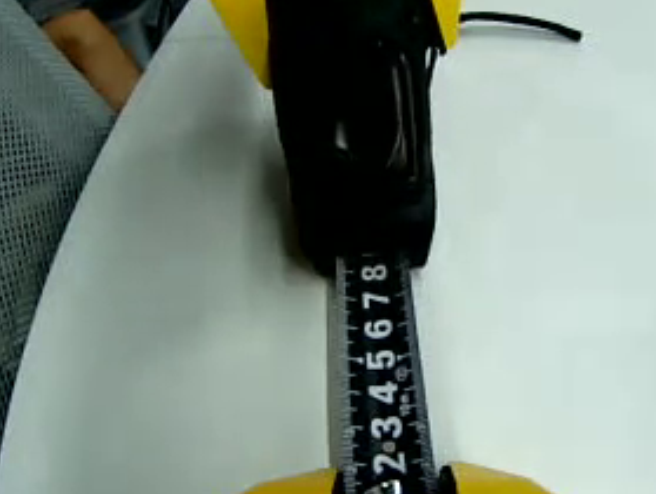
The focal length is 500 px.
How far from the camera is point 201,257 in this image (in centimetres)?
18.6

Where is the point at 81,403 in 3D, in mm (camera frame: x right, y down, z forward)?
(-88, 54, 154)

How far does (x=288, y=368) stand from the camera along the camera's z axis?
0.501 ft

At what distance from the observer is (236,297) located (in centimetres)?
17.2

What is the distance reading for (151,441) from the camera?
0.143m

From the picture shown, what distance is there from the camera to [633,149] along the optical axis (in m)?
0.189

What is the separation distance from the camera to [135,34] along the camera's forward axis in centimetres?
117.8

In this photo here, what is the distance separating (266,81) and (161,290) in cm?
8.5

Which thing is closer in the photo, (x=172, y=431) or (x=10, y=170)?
(x=172, y=431)

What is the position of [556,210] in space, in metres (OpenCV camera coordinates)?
(0.086, -0.014, 0.175)

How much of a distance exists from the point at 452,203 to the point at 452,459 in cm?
9.7

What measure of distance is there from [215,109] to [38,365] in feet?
0.497

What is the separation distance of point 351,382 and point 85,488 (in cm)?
9.6

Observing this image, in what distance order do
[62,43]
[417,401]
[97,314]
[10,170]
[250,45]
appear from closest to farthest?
[417,401]
[250,45]
[97,314]
[10,170]
[62,43]

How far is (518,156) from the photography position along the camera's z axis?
19.5 centimetres

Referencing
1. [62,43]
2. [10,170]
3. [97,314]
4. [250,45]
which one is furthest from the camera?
[62,43]

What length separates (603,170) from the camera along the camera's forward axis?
0.184 m

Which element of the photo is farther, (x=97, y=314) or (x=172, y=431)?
(x=97, y=314)

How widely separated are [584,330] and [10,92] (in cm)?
27.2

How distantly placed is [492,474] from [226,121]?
0.661 feet

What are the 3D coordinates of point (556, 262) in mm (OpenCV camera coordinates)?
(79, 6, 160)

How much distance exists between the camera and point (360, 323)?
0.144 meters

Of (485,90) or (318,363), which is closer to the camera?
(318,363)
